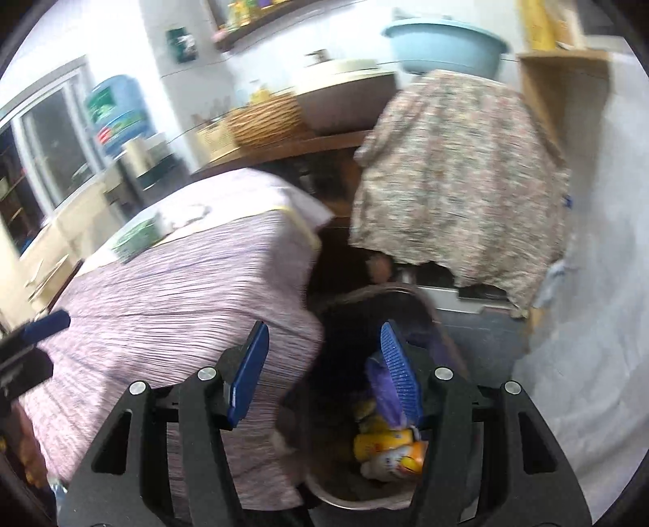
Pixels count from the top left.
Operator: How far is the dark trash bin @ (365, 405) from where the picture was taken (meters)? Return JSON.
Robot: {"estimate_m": 0.421}
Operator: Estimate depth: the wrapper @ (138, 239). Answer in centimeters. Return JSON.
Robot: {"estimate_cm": 35.1}
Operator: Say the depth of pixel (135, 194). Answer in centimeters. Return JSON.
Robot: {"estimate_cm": 81.8}
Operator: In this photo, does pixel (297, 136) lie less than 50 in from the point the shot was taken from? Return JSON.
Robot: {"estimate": true}
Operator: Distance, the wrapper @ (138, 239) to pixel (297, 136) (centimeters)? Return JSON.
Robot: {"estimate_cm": 52.3}
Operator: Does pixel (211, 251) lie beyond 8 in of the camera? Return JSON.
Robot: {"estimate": true}
